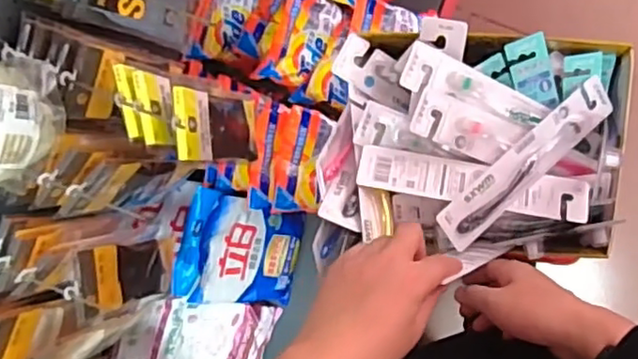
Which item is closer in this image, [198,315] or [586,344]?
[586,344]

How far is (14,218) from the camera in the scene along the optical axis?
0.905 m

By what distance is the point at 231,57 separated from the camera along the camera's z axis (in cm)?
131.9

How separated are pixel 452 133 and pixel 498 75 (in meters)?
0.087

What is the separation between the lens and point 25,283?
901mm

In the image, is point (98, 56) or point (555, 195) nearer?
point (555, 195)

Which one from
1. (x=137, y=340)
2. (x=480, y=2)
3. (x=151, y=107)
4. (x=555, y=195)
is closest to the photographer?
(x=555, y=195)

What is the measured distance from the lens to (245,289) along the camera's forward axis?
1.322m

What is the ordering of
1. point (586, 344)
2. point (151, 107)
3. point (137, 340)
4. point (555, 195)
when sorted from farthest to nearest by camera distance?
point (137, 340), point (151, 107), point (555, 195), point (586, 344)

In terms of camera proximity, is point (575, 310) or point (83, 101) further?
point (83, 101)

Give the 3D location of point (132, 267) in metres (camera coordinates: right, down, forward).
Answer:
(-0.274, 0.133, 1.001)

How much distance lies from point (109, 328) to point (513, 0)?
1601 mm

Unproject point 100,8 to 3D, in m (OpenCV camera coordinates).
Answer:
(-0.274, -0.216, 0.883)

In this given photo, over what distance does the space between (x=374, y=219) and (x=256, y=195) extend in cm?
57.9

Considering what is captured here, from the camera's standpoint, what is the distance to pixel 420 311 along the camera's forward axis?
0.488 m

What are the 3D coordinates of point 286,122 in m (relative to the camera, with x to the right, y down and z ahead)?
(-0.058, -0.107, 1.243)

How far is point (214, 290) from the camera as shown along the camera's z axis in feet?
4.269

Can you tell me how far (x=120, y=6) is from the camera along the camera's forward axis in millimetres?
904

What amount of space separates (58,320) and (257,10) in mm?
667

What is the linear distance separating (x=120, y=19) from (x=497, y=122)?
1.791 feet

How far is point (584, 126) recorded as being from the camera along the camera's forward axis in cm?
64.2

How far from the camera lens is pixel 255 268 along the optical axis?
132.0cm

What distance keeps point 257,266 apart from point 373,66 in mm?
692
